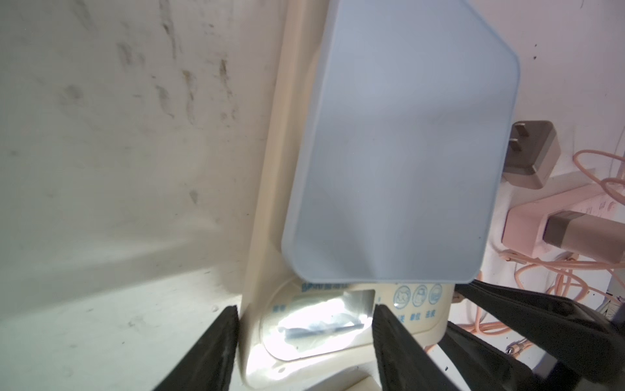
> I want to know the distance between the gripper fingertips and the power strip near (541, 217). Reply in plain English.
approx 9.8in
